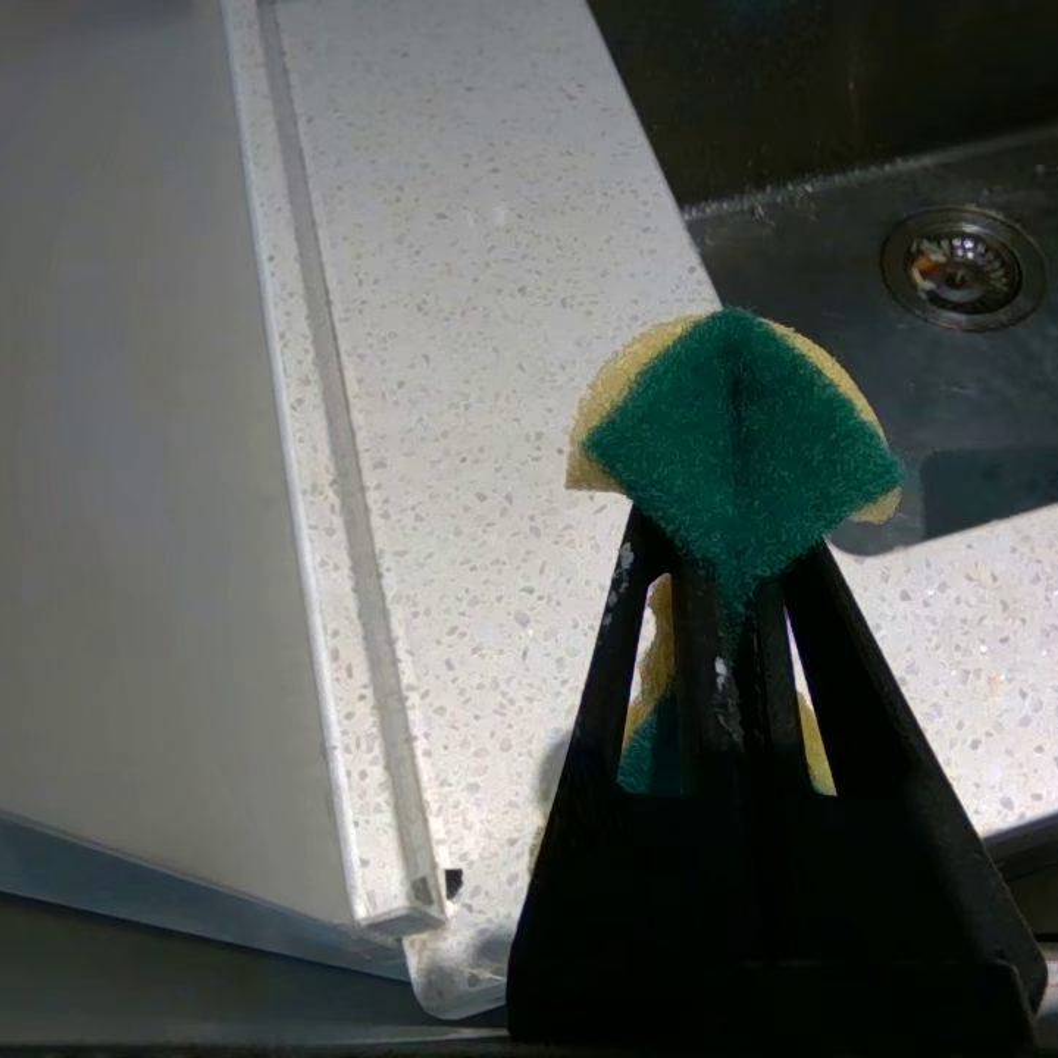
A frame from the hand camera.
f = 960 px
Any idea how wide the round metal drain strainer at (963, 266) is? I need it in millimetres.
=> It measures about 118 mm.
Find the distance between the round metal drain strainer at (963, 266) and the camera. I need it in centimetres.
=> Somewhere near 69.8 cm.
